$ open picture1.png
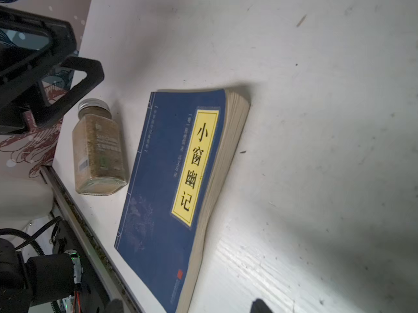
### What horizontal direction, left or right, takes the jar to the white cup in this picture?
Left

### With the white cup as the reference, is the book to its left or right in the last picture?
Right

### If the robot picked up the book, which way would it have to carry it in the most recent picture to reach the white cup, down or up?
Down

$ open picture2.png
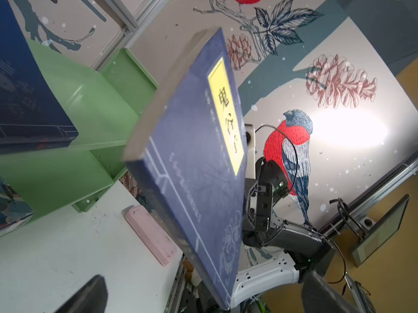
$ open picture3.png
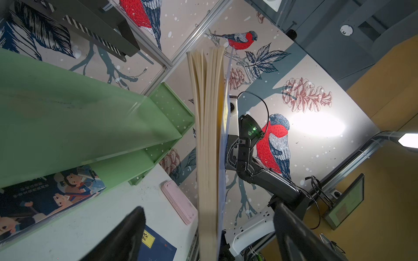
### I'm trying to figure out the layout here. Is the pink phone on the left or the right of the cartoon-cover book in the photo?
Right

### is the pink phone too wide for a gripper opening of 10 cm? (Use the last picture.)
No

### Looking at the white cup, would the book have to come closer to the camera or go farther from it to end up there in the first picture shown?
Farther

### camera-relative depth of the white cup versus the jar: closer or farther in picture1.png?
Farther

